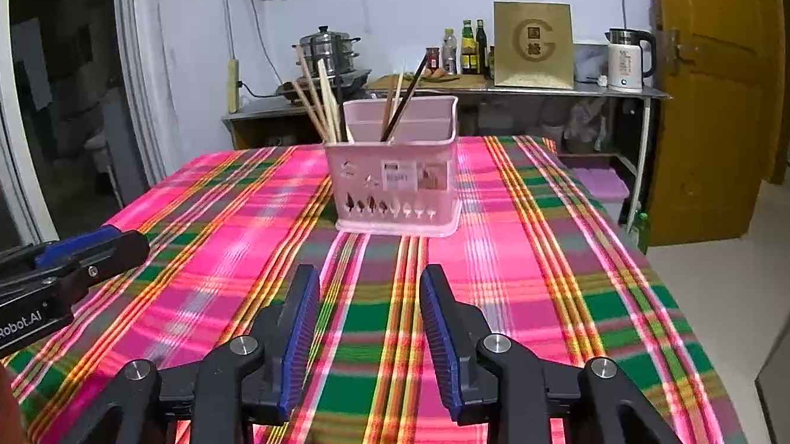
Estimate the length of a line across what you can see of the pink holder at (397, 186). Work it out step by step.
Real span ≈ 14.1 cm
Edges: (330, 170), (456, 165)
Apparent span = √((456 − 330)² + (170 − 165)²) = 126 px
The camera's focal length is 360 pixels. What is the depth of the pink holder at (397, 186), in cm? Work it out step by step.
Depth = focal length × real span / apparent span = 360 × 14.1 / 126 = 40.3 cm
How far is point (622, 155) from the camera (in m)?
1.33
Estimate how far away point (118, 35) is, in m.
1.12
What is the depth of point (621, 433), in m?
0.04
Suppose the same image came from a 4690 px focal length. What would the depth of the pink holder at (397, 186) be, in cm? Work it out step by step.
Depth = focal length × real span / apparent span = 4690 × 14.1 / 126 = 524.8 cm
